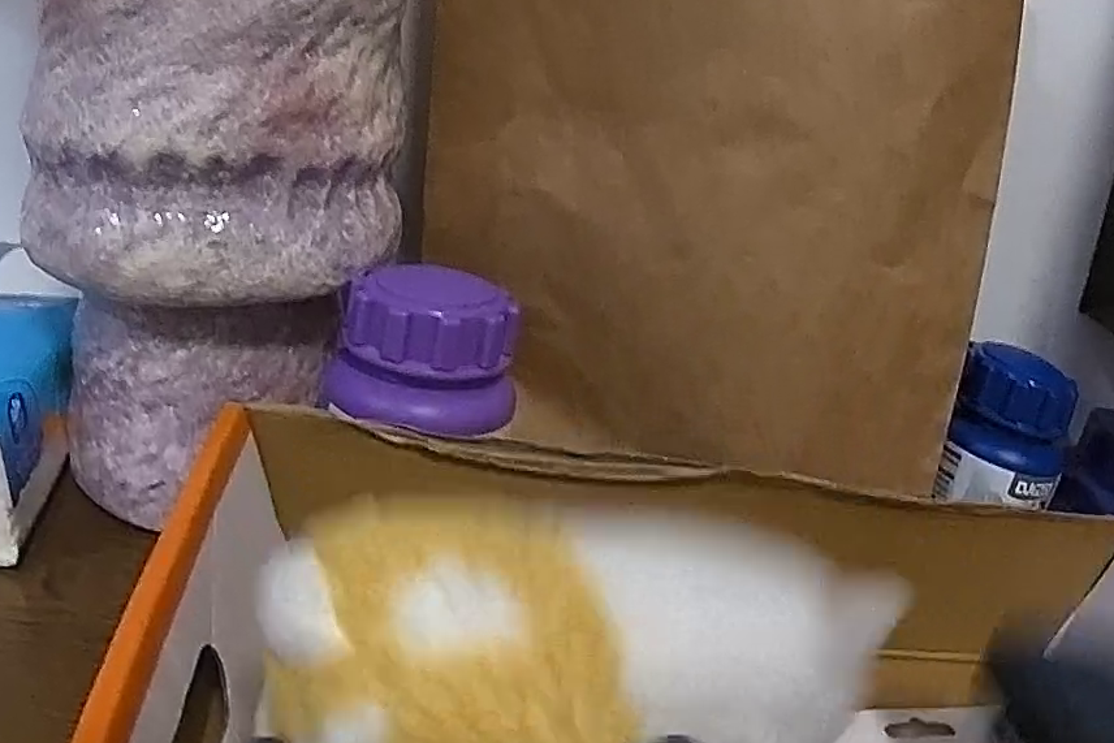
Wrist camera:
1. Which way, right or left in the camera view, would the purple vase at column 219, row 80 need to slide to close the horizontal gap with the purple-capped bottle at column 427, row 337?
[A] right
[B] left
[A]
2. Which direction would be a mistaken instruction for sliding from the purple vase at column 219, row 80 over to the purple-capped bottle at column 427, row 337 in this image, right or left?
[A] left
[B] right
[A]
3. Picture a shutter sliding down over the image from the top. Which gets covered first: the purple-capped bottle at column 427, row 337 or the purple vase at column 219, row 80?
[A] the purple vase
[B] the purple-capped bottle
[A]
